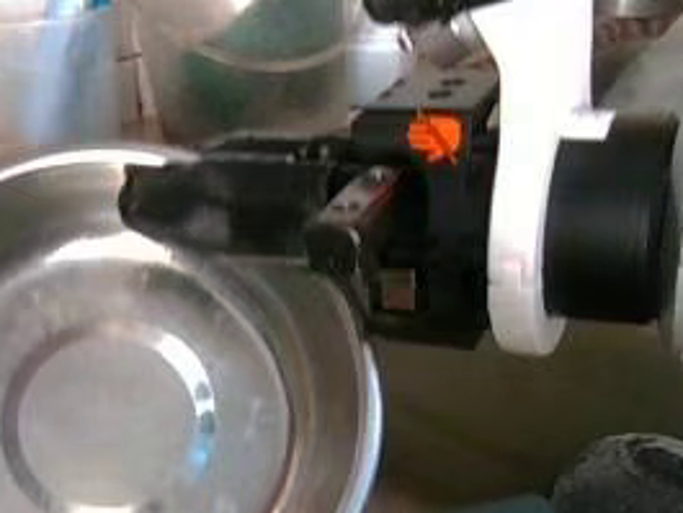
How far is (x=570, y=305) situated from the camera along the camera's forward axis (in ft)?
0.784

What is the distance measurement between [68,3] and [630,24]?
48.5 centimetres

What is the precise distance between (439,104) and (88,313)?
113mm

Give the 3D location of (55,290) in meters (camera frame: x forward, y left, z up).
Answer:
(0.287, 0.081, -0.009)

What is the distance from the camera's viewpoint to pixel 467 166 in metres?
0.239

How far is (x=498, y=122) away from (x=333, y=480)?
9.5 centimetres

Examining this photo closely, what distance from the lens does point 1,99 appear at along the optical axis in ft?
1.547

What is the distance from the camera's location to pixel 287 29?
0.503m

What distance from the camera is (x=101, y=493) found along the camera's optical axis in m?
0.274

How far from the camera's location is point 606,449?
0.325 ft

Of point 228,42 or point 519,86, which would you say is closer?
point 519,86

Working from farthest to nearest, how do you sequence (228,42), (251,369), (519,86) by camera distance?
(228,42) → (251,369) → (519,86)

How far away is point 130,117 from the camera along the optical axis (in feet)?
1.684

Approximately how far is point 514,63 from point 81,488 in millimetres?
153

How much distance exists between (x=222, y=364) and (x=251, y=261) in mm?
30

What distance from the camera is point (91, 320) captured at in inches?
11.33

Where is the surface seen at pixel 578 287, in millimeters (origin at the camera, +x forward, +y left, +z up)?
(235, -50, -7)

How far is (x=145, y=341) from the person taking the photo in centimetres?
28.8

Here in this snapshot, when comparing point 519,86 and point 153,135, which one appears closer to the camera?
point 519,86

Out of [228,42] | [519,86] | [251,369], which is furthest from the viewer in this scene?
[228,42]

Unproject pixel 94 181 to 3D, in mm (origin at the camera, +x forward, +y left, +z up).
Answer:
(284, 68, 21)
